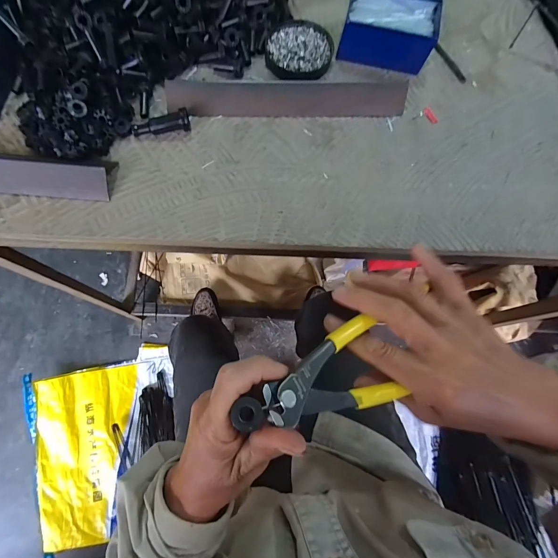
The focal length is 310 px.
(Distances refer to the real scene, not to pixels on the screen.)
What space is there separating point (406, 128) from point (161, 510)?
46.4cm

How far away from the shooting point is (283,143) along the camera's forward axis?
38.2 cm

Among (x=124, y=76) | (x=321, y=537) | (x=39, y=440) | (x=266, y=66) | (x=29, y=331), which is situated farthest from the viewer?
(x=29, y=331)

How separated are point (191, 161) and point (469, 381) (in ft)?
1.098

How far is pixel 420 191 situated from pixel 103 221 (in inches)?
14.10

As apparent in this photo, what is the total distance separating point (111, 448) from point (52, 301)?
1.857 feet

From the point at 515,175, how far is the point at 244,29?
0.377m

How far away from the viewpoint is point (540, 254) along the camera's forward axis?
36.9 centimetres

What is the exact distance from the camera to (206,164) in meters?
0.359

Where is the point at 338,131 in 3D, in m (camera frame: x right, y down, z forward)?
(0.069, -0.177, 0.393)

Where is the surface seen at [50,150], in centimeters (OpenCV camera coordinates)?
(-25.1, -14.0, 32.5)

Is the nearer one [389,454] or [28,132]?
[28,132]

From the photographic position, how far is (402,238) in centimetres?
35.7

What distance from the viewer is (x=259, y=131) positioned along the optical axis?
1.260 ft

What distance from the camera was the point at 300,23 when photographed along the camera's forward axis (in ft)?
1.393

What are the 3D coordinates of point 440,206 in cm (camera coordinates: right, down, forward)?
(17.9, -8.1, 37.6)

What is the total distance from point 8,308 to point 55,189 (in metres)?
1.057

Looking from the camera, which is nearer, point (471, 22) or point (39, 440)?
point (471, 22)

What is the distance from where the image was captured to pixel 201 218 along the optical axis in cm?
33.9

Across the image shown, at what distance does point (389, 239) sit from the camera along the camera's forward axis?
1.165 feet

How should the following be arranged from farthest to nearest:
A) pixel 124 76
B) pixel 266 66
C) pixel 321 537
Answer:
pixel 266 66 → pixel 124 76 → pixel 321 537

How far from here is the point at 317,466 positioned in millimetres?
399

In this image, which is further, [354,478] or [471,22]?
[471,22]
